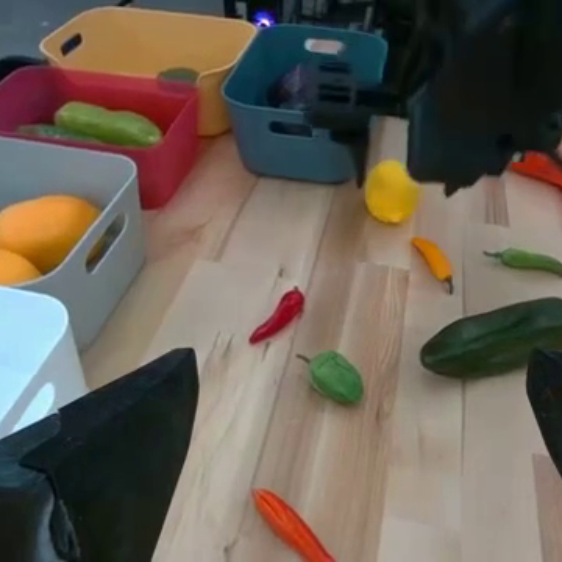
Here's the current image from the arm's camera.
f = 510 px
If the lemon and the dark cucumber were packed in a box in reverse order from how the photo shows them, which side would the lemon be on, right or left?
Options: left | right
right
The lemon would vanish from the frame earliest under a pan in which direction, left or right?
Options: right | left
left
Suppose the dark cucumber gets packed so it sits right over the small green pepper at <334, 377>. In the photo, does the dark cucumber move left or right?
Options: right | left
left
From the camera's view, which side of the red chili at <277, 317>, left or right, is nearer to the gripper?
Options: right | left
right
